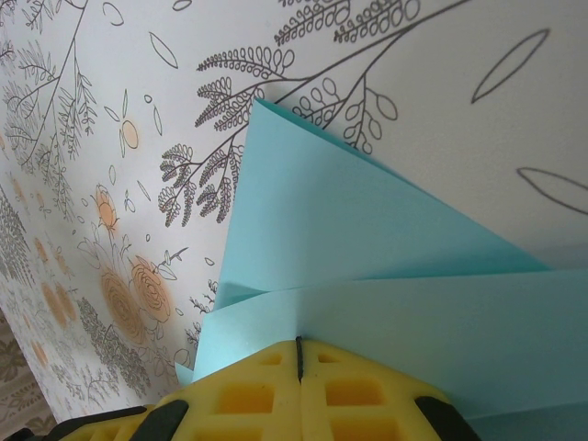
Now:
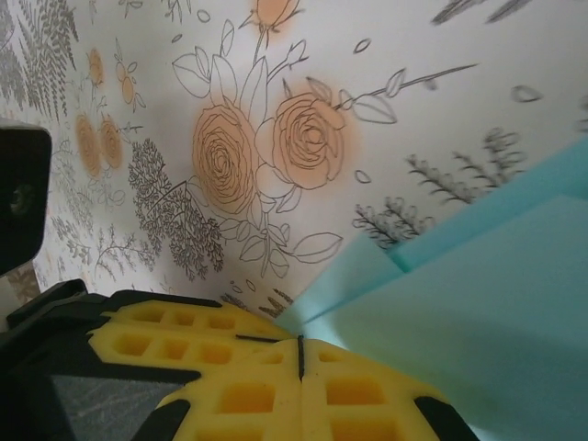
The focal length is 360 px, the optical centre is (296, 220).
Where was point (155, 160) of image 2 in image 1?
[92, 311]
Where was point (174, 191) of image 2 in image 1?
[108, 332]
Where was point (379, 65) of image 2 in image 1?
[158, 248]
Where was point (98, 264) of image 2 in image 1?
[89, 398]
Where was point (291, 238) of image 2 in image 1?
[170, 355]
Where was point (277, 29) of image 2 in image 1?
[113, 228]
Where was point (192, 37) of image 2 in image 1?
[80, 231]
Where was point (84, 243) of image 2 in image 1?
[76, 382]
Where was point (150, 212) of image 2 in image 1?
[102, 350]
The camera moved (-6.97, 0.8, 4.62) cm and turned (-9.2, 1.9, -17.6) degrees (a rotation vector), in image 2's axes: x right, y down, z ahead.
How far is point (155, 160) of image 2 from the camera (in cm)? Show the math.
In image 1: (92, 311)
Lens distortion: small
With the camera's turn undone = (92, 311) rotated by (9.2, -1.9, 17.6) degrees = (69, 186)
Disparity in x = 69 - 155 = -86 px
Pixels from centre = 69 - 296 = -227 px
Depth = (focal length · move right - pixels from centre · move ahead) / disparity = (360 · (-6.97) - (-227) · 4.62) / (-86) = (-2509.2 - (-1048.74)) / (-86) = -1460.46 / (-86) = 17.0 cm
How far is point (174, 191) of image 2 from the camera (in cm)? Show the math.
In image 1: (108, 332)
Lens distortion: small
With the camera's turn undone = (108, 332) rotated by (9.2, -1.9, 17.6) degrees = (81, 211)
Disparity in x = 81 - 174 = -93 px
Pixels from centre = 81 - 296 = -215 px
Depth = (focal length · move right - pixels from centre · move ahead) / disparity = (360 · (-6.97) - (-215) · 4.62) / (-93) = (-2509.2 - (-993.3)) / (-93) = -1515.9 / (-93) = 16.3 cm
